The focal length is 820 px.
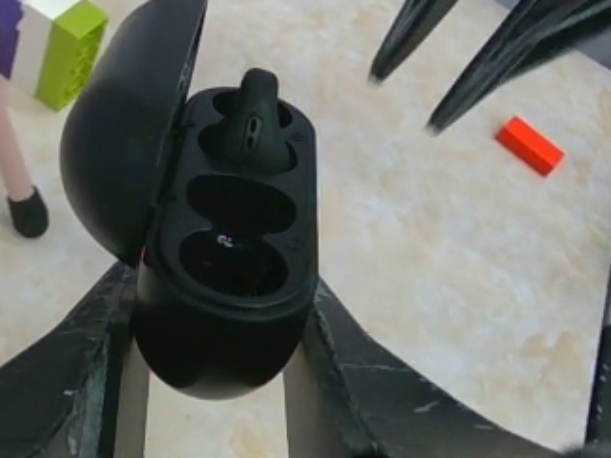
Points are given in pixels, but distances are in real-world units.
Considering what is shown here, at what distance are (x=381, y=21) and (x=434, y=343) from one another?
1.031ft

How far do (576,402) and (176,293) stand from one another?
1.565ft

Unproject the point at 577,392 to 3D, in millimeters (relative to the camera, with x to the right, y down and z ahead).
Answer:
(167, 101, 536)

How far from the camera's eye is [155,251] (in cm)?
10.4

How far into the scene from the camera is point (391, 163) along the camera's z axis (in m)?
0.59

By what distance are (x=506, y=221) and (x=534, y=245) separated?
0.085 feet

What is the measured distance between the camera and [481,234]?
59.0 centimetres

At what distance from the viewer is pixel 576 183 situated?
67.3 centimetres

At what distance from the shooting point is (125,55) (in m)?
0.11

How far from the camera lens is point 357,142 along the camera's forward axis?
0.59 m

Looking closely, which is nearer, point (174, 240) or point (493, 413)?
point (174, 240)

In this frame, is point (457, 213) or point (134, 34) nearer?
point (134, 34)

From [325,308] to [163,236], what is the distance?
28 mm

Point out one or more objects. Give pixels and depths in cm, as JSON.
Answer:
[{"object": "open black charging case", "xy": [225, 330], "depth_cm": 10.1}, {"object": "green-and-purple block", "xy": [42, 42], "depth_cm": 46.3}]

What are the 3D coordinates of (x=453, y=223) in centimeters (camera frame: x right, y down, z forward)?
(10.1, -0.5, 58.5)

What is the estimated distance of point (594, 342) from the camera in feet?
1.87

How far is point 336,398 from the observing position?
8.8cm

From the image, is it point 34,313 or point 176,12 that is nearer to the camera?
point 176,12
